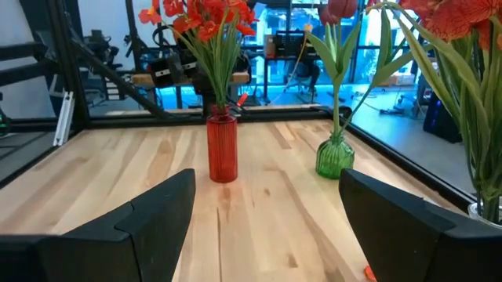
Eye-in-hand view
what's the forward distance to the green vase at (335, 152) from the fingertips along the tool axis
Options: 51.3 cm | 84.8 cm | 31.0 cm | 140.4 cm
31.0 cm
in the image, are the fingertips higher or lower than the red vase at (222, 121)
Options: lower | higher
lower
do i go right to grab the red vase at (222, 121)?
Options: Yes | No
No
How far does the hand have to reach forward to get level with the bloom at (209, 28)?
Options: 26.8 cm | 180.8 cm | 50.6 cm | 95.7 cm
26.8 cm
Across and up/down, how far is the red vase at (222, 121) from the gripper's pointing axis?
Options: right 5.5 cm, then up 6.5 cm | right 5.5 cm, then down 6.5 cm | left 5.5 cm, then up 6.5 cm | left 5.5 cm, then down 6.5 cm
left 5.5 cm, then down 6.5 cm
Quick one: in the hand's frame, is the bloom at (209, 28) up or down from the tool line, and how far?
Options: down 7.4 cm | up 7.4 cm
up 7.4 cm
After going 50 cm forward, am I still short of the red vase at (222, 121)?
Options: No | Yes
No
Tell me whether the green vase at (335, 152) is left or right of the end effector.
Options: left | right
right
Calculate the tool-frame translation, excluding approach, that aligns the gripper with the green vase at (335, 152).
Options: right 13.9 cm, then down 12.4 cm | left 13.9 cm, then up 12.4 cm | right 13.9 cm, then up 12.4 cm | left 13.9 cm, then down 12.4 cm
right 13.9 cm, then down 12.4 cm
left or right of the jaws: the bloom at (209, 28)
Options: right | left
left
